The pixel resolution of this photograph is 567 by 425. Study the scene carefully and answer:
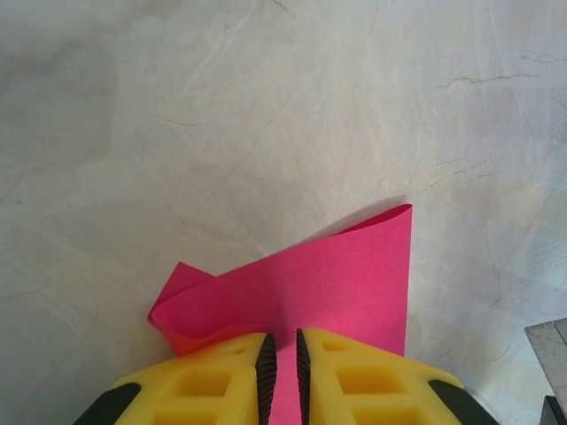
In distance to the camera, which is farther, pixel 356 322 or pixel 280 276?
pixel 356 322

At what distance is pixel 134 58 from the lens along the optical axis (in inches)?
2.29

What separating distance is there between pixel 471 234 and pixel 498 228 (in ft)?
0.081

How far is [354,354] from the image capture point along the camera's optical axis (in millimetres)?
72

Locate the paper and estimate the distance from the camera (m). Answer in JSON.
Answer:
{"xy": [331, 279], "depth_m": 0.099}

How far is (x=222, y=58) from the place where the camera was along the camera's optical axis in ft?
0.219

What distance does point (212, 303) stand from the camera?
0.260 feet

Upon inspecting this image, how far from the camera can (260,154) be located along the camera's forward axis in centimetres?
7.7

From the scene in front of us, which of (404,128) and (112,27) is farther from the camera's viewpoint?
(404,128)

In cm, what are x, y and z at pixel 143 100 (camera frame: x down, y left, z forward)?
(-2.0, 2.4, 6.1)

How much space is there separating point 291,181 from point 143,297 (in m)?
0.042

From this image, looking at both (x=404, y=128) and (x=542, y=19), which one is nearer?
(x=404, y=128)

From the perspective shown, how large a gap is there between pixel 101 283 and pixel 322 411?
0.045 meters

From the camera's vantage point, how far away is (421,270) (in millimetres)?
129

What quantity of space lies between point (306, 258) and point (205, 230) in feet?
0.100

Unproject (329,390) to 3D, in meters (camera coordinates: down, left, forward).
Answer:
(0.031, -0.009, 0.060)

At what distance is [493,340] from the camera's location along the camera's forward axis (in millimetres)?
194

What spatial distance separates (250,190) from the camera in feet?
0.255
